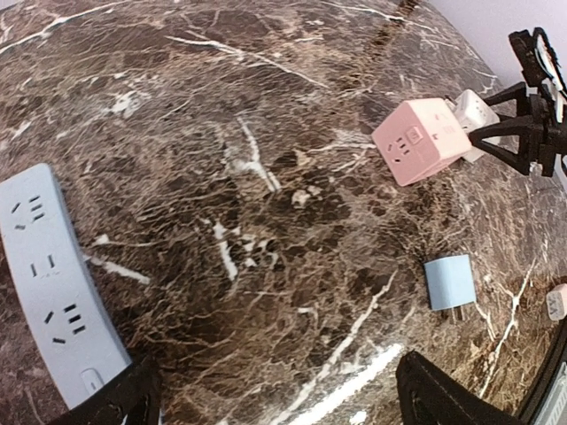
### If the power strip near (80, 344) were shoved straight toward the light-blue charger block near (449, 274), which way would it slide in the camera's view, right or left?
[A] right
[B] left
A

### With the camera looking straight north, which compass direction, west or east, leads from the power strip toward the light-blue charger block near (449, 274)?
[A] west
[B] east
B

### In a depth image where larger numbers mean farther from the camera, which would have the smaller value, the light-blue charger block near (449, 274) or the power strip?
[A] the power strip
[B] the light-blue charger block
A

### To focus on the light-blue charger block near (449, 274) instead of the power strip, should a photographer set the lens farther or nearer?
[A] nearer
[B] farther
B

